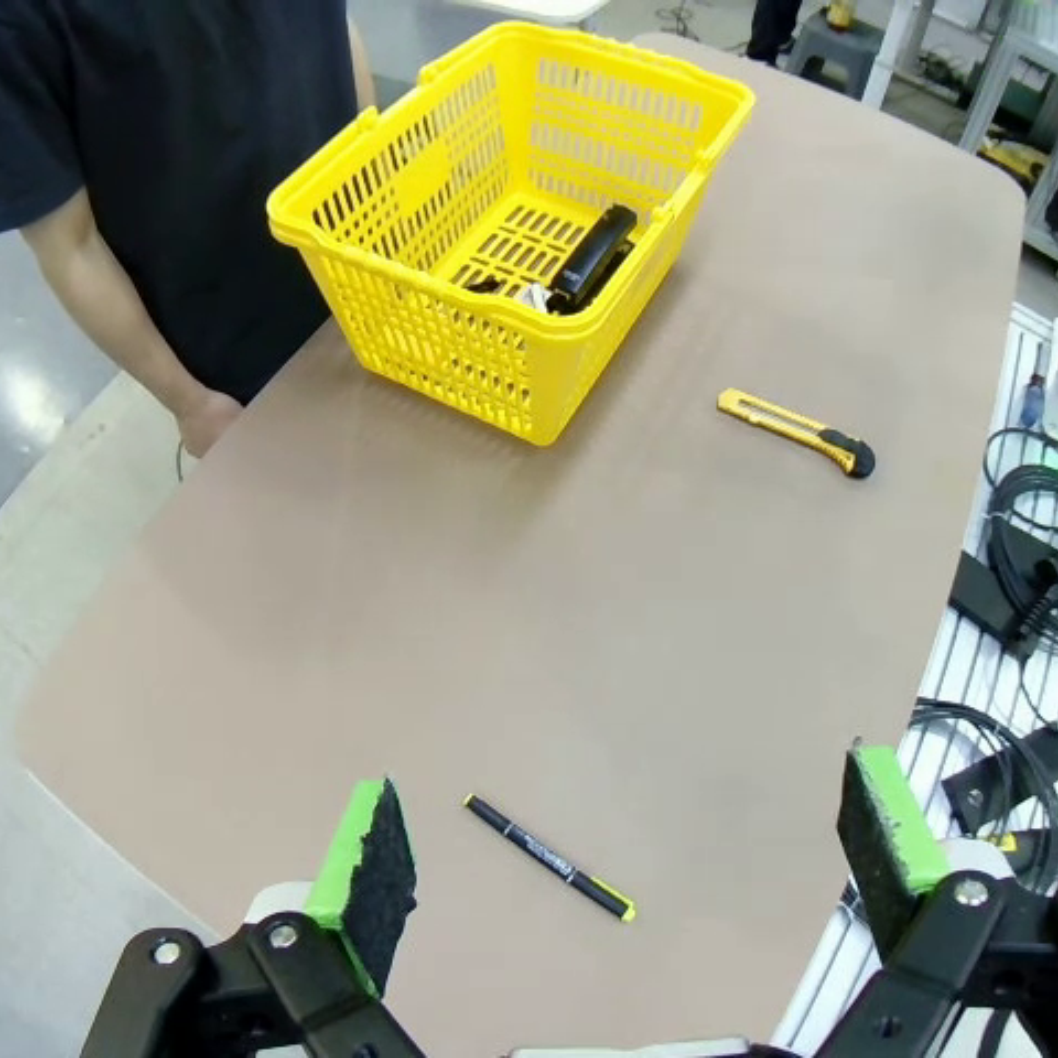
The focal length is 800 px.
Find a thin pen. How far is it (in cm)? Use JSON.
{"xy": [547, 856], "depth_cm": 48.8}
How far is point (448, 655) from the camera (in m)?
0.557
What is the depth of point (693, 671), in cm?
56.2
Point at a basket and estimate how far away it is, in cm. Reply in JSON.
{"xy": [499, 217], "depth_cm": 75.8}
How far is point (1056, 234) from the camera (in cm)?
206.1
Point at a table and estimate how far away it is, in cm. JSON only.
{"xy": [534, 598], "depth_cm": 58.1}
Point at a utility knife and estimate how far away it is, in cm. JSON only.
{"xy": [796, 433], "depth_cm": 65.6}
